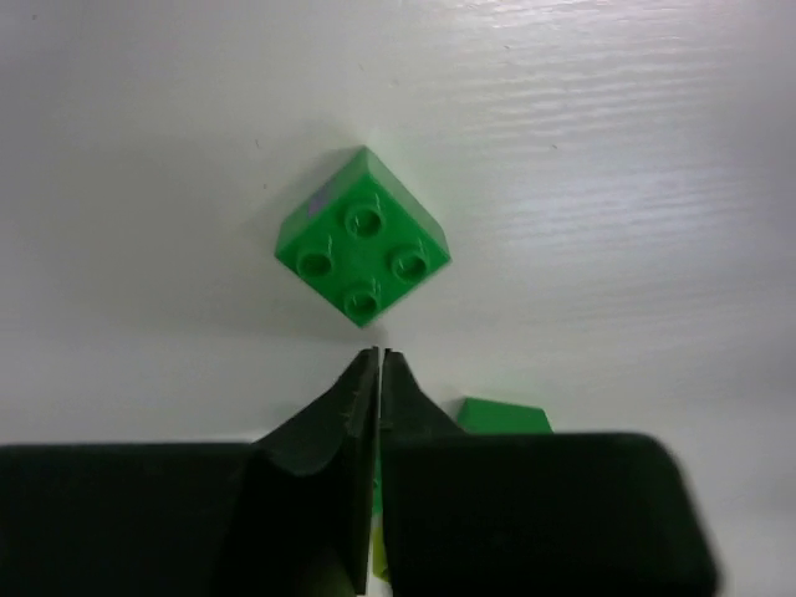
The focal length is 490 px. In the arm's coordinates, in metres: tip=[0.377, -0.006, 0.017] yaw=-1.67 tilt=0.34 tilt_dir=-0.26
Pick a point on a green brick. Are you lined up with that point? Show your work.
Green brick: at (479, 416)
Spot straight below the gripper: (379, 340)
Gap right in the picture: about 0.034 m
Gap up in the picture: about -0.030 m
Picture right, in the arm's axes = (cos(yaw), sin(yaw)) = (cos(-1.67), sin(-1.67)) = (-0.099, -0.995)
Picture up, in the arm's axes = (-sin(yaw), cos(yaw)) = (0.995, -0.099)
Move = gap right * picture right + gap up * picture up = 0.034 * (-0.099, -0.995) + (-0.030) * (0.995, -0.099) = (-0.033, -0.031) m
Target = tip + move = (0.377, -0.006) + (-0.033, -0.031) = (0.344, -0.037) m
Distance to move = sqrt((-0.033)^2 + (-0.031)^2) = 0.045 m
Lined up (within 0.02 m)? 0.045 >= 0.02, so no
